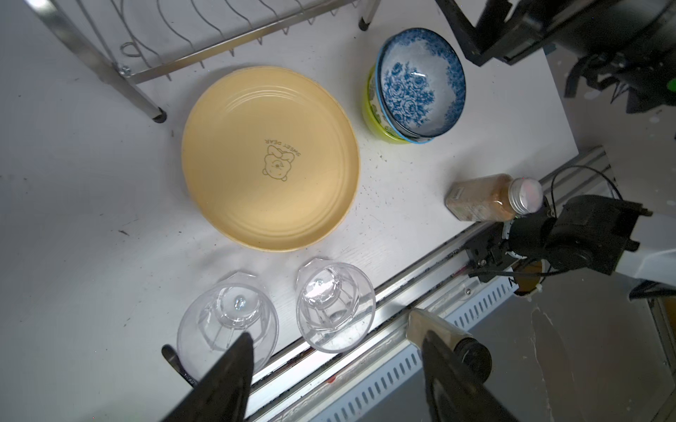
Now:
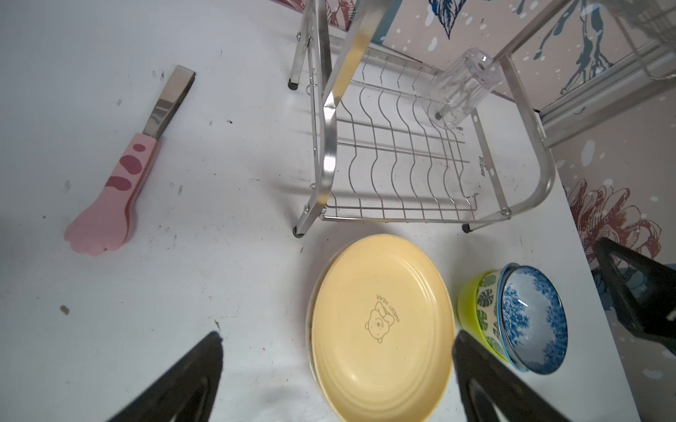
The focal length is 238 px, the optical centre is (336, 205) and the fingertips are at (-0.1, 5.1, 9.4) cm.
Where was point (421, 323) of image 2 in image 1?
[325, 144]
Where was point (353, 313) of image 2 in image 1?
[245, 166]
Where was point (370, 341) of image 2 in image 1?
[275, 183]
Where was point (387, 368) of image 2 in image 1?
[301, 197]
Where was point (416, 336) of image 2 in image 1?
[323, 159]
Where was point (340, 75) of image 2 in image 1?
out of view
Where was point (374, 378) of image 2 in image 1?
[291, 210]
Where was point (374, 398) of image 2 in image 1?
[299, 223]
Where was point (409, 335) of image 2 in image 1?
[315, 161]
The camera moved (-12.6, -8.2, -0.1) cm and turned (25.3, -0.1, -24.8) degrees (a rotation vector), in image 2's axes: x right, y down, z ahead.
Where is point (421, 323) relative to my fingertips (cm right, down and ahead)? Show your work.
Same point in image 1: (325, 144)
Lens distortion: small
Without the rotation = (325, 144) rotated by (-25.3, 0.1, 24.8) degrees = (329, 249)
Parallax in x = 329 - 421 = -92 px
Pixels from centre = 329 - 336 = -7 px
Depth = (focal length * move right - pixels from centre * move ahead) / parallax = (238 * (-12.6) - (-7) * (-0.1)) / (-92) = (-2998.8 - 0.7) / (-92) = -2999.5 / (-92) = 32.6 cm
Right of the camera: about 11.6 cm
Down from the camera: about 15.1 cm
From the fingertips = (right, down, depth) - fingertips = (11.6, 15.1, 32.6) - (-0.1, 5.1, 9.4) = (11.7, 10.0, 23.2) cm
Between the fingers? no
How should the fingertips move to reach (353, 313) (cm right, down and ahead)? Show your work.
Same point in image 1: (245, 166)
Lens distortion: small
Without the rotation = (245, 166) rotated by (-25.3, 0.1, 24.8) degrees = (248, 235)
Parallax in x = 248 - 353 = -105 px
Pixels from centre = 248 - 336 = -88 px
Depth = (focal length * move right - pixels from centre * move ahead) / parallax = (238 * (-12.6) - (-88) * (-0.1)) / (-105) = (-2998.8 - 8.8) / (-105) = -3007.6 / (-105) = 28.6 cm
Right of the camera: about 2.0 cm
Down from the camera: about 12.2 cm
From the fingertips = (right, down, depth) - fingertips = (2.0, 12.2, 28.6) - (-0.1, 5.1, 9.4) = (2.1, 7.1, 19.2) cm
Between the fingers? no
